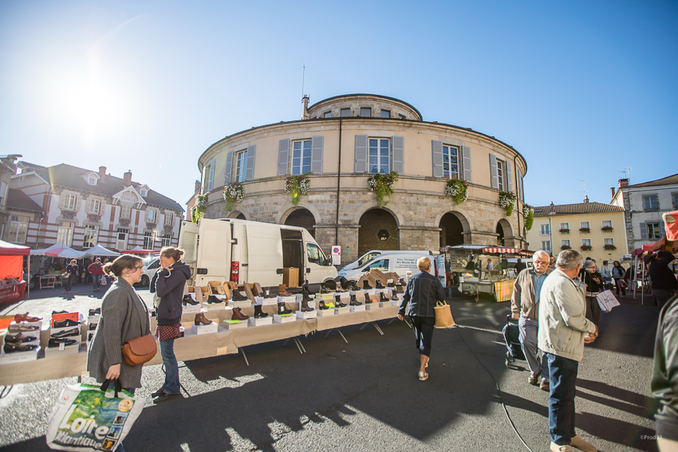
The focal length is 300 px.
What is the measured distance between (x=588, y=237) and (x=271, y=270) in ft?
144

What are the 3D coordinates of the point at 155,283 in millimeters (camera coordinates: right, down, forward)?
(-2073, 648, 3416)

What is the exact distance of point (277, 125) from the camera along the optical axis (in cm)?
1677

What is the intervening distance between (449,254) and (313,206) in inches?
275

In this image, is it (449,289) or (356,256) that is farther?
(356,256)

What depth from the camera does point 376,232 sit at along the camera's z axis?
18328mm

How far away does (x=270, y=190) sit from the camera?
643 inches

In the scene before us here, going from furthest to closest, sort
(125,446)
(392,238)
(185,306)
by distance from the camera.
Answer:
(392,238) > (185,306) > (125,446)

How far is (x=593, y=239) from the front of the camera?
123ft

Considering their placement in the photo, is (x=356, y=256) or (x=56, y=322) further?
(x=356, y=256)

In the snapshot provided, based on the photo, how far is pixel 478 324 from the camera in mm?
7398

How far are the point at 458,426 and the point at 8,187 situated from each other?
33.7m

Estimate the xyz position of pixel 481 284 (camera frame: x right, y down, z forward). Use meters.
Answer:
(5.05, 2.09, 10.75)

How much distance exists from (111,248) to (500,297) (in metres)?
36.6

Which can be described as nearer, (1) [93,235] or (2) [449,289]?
(2) [449,289]

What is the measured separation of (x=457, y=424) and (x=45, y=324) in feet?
14.8

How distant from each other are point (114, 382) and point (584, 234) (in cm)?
4837

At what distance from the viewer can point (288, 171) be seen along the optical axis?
1628 centimetres

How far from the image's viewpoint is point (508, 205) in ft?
56.9

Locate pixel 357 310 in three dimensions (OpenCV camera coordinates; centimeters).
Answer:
(36, 163, 582)

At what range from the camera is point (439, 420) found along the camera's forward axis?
3.11 meters

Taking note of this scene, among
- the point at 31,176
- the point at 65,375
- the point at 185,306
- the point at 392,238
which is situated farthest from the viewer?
the point at 31,176

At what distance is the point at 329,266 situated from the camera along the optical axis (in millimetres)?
10984
